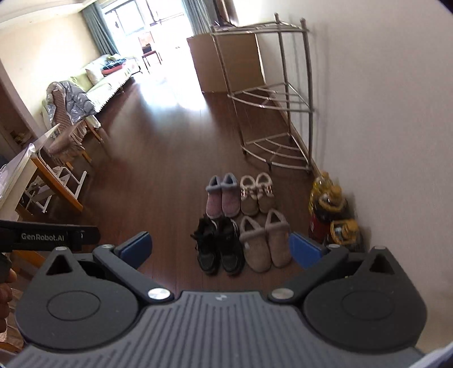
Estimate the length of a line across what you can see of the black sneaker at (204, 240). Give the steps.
Real span ≈ 27.7 cm
Endpoints: (202, 218), (208, 274)
Apparent span = √((208 − 202)² + (274 − 218)²) = 56 px
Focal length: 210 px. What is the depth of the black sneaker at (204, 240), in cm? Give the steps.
Depth = focal length × real span / apparent span = 210 × 27.7 / 56 = 103.9 cm
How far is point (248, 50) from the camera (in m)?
1.773
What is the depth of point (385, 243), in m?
0.527
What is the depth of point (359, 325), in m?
0.039
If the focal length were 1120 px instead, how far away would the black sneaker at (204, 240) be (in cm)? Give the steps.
Depth = focal length × real span / apparent span = 1120 × 27.7 / 56 = 554.0 cm
